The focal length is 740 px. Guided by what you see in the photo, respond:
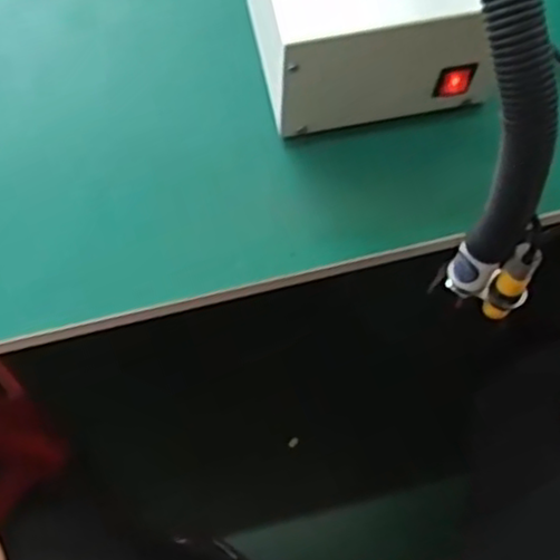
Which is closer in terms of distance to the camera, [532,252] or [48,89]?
[532,252]

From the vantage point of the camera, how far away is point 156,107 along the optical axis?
55.9cm

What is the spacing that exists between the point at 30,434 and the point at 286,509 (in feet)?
1.358

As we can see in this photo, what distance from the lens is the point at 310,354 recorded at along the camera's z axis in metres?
1.106

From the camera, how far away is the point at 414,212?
57.6 centimetres

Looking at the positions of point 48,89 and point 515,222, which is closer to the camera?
point 515,222

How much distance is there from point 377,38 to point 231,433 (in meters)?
0.789

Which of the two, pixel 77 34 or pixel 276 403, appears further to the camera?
pixel 276 403

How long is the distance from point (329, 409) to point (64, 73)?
0.705 metres

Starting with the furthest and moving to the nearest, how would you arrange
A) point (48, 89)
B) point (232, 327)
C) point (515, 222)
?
point (232, 327), point (48, 89), point (515, 222)

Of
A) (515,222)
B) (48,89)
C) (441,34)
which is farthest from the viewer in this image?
(48,89)

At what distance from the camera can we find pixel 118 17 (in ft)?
1.891

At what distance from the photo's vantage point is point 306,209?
56.1cm

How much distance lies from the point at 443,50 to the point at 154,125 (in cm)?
21.4

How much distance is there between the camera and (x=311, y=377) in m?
1.119

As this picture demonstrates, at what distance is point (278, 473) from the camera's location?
3.835ft

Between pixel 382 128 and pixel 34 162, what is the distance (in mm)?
261

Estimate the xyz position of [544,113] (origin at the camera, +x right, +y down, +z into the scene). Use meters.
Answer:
(0.133, -0.083, 0.379)

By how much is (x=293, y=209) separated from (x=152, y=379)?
66.4 centimetres

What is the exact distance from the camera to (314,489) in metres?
1.159

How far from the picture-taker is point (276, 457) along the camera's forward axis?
117.1cm

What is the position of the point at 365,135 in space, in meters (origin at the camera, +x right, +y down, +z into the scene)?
(0.063, -0.107, 0.556)

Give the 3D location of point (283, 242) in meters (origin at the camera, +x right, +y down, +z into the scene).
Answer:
(0.003, -0.028, 0.559)
